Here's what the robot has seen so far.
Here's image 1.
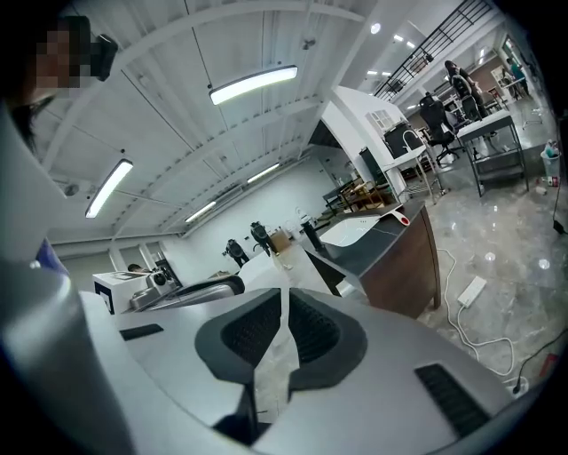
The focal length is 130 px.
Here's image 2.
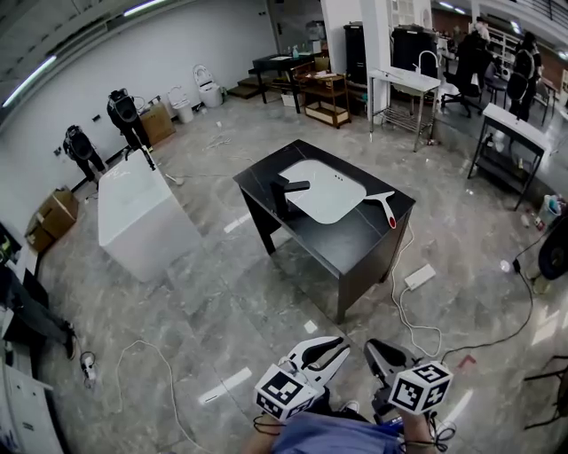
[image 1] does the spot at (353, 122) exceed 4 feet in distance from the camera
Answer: Yep.
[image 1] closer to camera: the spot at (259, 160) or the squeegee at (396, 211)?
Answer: The squeegee at (396, 211).
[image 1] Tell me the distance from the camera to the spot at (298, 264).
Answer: 8.8 feet.
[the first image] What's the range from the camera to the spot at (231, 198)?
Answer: 15.6 feet.
